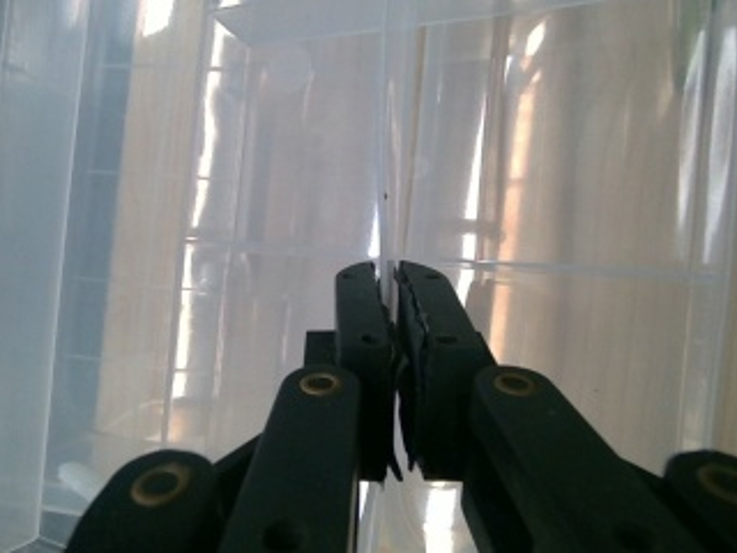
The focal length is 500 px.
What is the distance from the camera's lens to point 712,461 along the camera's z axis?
0.065 meters

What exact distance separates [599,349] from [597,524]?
0.741 ft

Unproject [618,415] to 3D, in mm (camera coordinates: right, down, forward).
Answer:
(123, 69, 256)

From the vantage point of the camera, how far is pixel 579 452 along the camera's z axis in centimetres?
6.3

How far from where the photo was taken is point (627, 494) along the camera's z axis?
5.6 cm

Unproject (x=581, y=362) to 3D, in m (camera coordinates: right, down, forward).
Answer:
(0.107, 0.043, 0.259)

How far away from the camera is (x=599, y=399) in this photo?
25.7 centimetres

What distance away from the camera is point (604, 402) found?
257mm

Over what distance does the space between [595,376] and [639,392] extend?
0.022m

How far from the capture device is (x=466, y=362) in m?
0.083

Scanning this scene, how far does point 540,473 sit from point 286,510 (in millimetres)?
29

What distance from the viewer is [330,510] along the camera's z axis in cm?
5.3

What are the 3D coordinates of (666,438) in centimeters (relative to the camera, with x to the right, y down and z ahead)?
(14.4, 7.9, 25.1)

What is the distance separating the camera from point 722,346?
244mm

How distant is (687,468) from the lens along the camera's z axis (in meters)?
0.063
